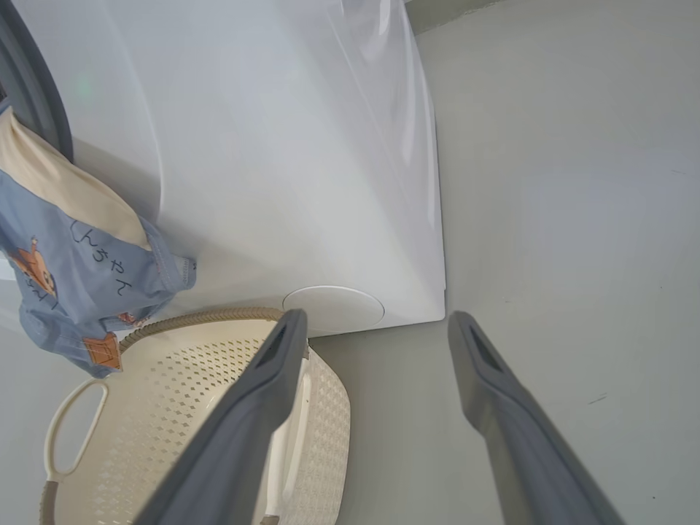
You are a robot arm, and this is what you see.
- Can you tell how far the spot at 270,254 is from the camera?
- 31.0 centimeters
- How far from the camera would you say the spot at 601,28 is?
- 56.2 centimeters
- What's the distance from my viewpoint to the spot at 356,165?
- 22.4 centimeters
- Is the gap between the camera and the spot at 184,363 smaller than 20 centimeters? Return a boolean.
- false
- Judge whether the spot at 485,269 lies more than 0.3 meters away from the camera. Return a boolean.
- true
